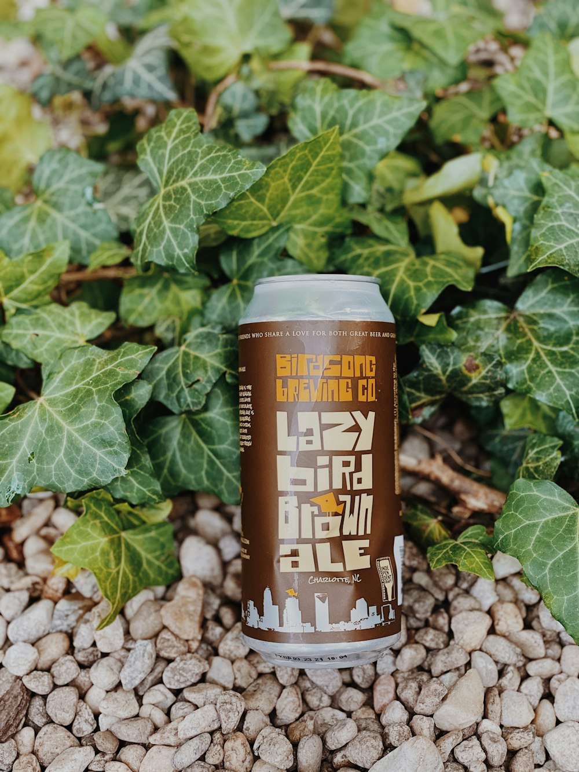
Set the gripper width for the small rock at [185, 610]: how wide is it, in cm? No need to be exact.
About 2 cm.
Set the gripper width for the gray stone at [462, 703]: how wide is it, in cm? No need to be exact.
About 2 cm.
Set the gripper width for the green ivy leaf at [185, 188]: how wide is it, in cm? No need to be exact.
About 7 cm.
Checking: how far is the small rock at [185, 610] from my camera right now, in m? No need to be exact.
About 0.48 m.
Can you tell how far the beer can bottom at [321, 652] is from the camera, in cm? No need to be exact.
About 43 cm.
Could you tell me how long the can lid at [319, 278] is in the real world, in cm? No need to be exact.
About 5 cm.
